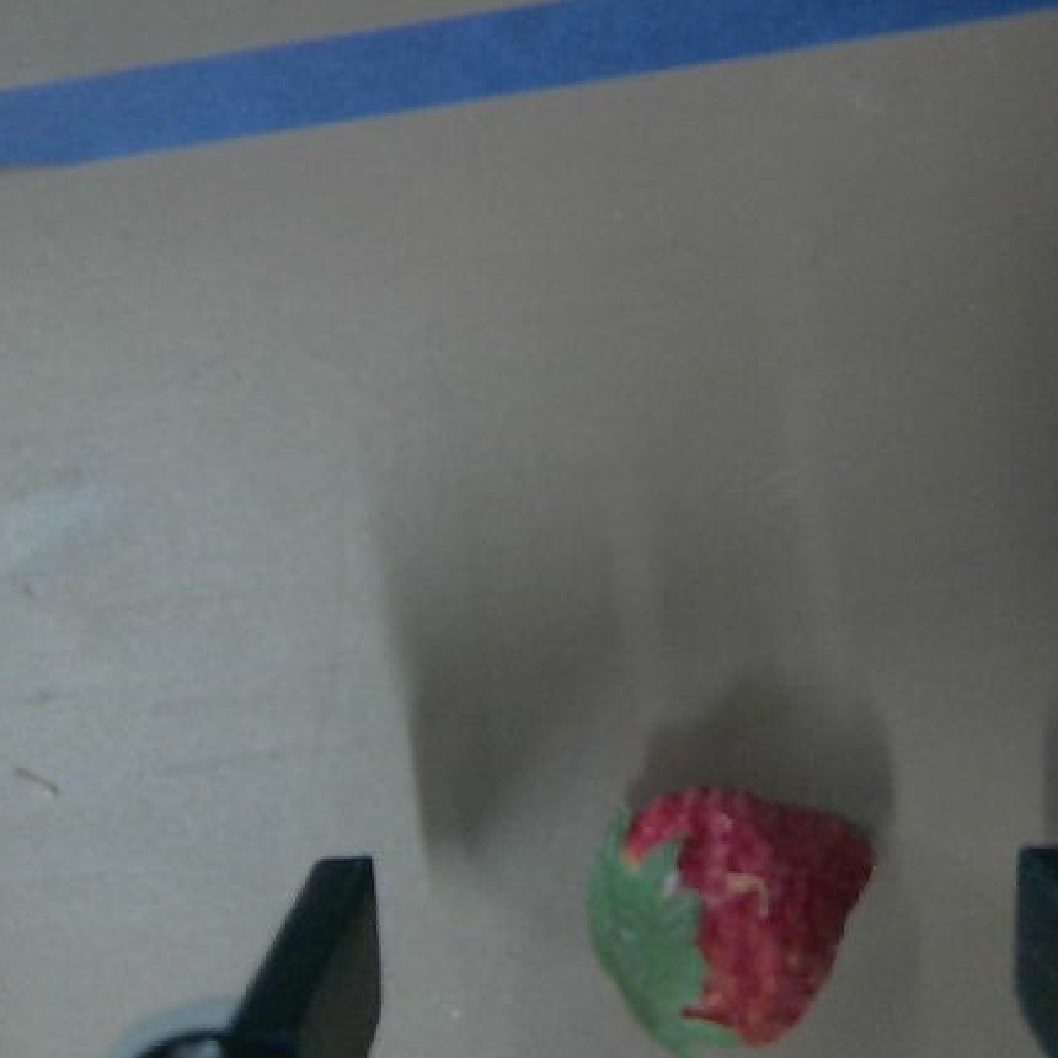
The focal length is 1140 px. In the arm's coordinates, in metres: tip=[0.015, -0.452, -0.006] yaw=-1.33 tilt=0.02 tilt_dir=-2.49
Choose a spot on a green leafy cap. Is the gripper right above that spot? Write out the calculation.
Green leafy cap: pixel (640, 914)
Going straight down, the gripper lands at: (690, 887)
Error right in the picture ≈ -0.007 m
Error up in the picture ≈ 0.009 m (measured in the arm's xy plane; from this camera angle, the point appears below the landing spot)
Picture right, in the arm's axes = (cos(yaw), sin(yaw)) = (cos(-1.33), sin(-1.33)) = (0.238, -0.971)
Picture up, in the arm's axes = (-sin(yaw), cos(yaw)) = (0.971, 0.238)
Move = error right × picture right + error up × picture up = -0.007 × (0.238, -0.971) + 0.009 × (0.971, 0.238) = (0.007, 0.009) m
Goal = tip + move = (0.015, -0.452) + (0.007, 0.009) = (0.022, -0.443) m
Distance to move = √(0.007² + 0.009²) = 0.011 m
Lined up (within 0.02 m)? 0.011 < 0.02, so yes
